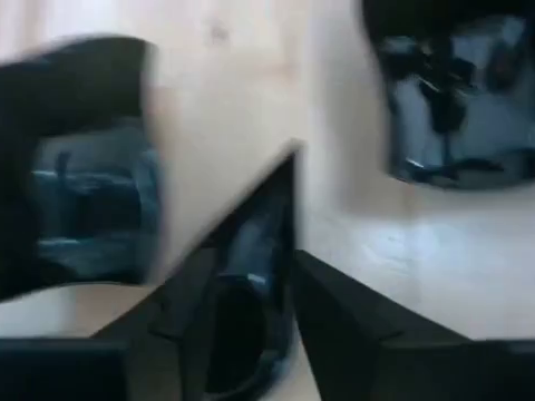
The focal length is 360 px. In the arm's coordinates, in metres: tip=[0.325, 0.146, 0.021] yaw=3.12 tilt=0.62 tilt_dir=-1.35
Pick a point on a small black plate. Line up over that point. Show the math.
Small black plate: at (236, 300)
Going straight down, the gripper lands at: (256, 266)
Gap right in the picture ≈ -0.005 m
Gap up in the picture ≈ -0.010 m
Picture right, in the arm's axes = (cos(yaw), sin(yaw)) = (cos(3.12), sin(3.12)) = (-1.000, 0.022)
Picture up, in the arm's axes = (-sin(yaw), cos(yaw)) = (-0.022, -1.000)
Move = gap right × picture right + gap up × picture up = -0.005 × (-1.000, 0.022) + (-0.010) × (-0.022, -1.000) = (0.005, 0.010) m
Target = tip + move = (0.325, 0.146) + (0.005, 0.010) = (0.330, 0.156) m
Distance to move = √(0.005² + 0.010²) = 0.011 m
Already lined up (within 0.02 m)? 0.011 < 0.02, so yes
